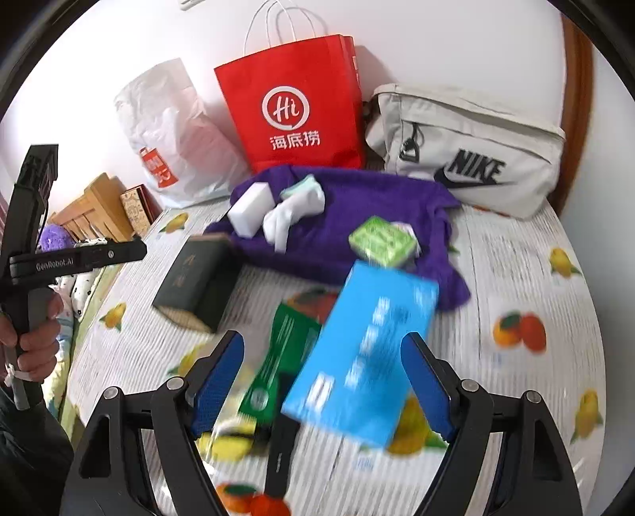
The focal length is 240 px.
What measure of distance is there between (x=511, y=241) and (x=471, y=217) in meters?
0.077

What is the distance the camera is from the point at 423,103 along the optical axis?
0.907 feet

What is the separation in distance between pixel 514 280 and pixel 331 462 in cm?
30.5

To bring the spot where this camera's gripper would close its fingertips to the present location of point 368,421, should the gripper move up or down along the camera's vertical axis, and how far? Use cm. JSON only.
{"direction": "down", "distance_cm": 7.2}

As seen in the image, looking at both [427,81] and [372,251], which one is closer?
[372,251]

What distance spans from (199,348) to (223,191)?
0.327m

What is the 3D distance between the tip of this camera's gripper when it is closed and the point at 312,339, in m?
0.125

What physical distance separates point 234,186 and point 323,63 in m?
0.305

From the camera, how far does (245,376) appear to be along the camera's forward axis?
219mm

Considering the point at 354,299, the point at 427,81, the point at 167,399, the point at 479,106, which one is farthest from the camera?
the point at 427,81

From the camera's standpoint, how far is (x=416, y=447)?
6.60 inches

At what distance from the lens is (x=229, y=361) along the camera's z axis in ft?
0.307

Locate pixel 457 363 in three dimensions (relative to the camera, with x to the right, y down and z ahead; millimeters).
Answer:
(138, 96, 210)

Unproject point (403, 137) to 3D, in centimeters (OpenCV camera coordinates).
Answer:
(12.8, -20.9, 33.2)

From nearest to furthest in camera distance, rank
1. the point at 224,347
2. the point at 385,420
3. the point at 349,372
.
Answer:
the point at 224,347, the point at 385,420, the point at 349,372

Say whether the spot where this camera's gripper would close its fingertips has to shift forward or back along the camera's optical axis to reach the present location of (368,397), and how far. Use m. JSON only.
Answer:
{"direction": "forward", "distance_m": 0.030}

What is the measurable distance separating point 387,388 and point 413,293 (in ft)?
0.283

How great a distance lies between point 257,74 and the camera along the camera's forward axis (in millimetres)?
298

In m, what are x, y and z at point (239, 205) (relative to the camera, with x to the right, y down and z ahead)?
(-0.126, -0.098, 0.348)

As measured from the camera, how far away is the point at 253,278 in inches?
12.93

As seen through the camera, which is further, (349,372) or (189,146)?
(189,146)

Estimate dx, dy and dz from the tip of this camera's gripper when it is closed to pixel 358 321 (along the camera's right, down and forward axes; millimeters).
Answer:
(29, 6, 71)

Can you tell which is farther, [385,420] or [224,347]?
[385,420]

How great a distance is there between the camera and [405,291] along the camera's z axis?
208mm

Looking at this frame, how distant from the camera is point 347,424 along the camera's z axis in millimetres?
151

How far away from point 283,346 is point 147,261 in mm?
378

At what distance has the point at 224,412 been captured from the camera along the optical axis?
0.190 metres
